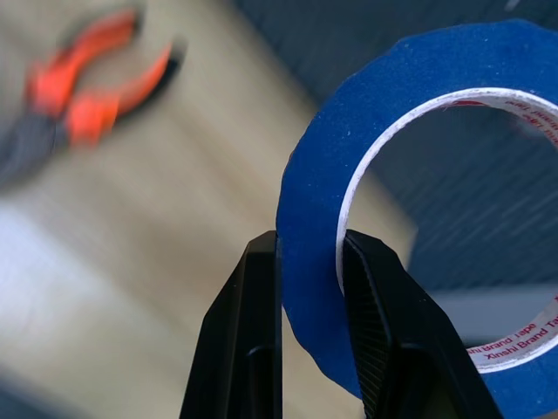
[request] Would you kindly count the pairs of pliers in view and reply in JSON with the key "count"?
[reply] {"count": 1}
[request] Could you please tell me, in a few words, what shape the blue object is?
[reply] A round ring
[request] closer one? the spot at (265, 291) / the spot at (357, 111)
[reply] The spot at (265, 291) is nearer the lens.
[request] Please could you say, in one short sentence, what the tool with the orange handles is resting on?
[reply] It is resting on a light wooden-looking surface.
[request] From the camera's point of view, which is nearer: the spot at (300, 254) or the spot at (52, 286)?
[reply] The spot at (300, 254) is nearer the lens.
[request] what depth is the spot at (298, 163) at
I need it in cm.
[reply] 9.8 centimeters from the camera.
[request] Report the depth value at the pliers seen at (90, 118). I need it in cm.
[reply] Maybe 22.6 centimeters.
